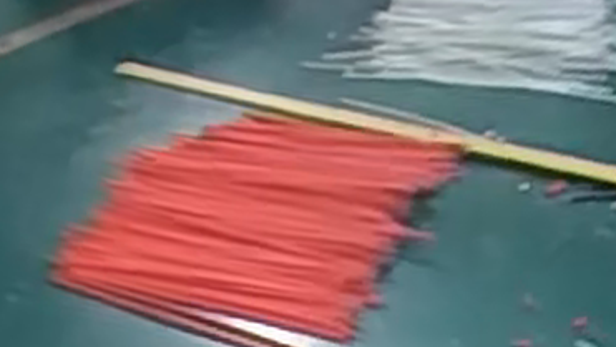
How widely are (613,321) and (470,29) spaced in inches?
6.24

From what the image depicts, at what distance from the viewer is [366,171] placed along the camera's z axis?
0.365 m

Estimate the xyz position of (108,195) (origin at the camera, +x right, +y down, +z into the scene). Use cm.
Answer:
(-5.8, 0.6, 37.5)

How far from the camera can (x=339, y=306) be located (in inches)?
12.47

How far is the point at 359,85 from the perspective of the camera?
0.426m

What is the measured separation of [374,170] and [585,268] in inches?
2.76

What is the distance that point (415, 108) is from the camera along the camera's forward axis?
41.6 centimetres

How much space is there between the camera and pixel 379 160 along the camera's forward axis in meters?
0.373

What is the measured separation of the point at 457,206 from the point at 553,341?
67 mm

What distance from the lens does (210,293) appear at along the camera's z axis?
32.9 cm

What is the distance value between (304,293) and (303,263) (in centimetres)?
1.1

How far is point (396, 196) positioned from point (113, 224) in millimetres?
78

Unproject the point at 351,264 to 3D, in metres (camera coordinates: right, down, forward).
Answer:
(0.011, 0.023, 0.328)

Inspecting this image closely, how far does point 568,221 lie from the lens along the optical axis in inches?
13.57

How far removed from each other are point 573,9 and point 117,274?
189mm

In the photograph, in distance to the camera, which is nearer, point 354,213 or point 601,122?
point 354,213

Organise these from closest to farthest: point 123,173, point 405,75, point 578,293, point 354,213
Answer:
point 578,293, point 354,213, point 123,173, point 405,75

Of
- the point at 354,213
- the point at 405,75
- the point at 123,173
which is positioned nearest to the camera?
the point at 354,213

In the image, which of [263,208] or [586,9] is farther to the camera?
[586,9]

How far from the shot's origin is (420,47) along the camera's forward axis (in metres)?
0.437

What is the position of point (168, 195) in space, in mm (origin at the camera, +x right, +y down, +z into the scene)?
(-40, 6, 368)

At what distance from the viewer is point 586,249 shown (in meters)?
0.331

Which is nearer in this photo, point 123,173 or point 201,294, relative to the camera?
point 201,294
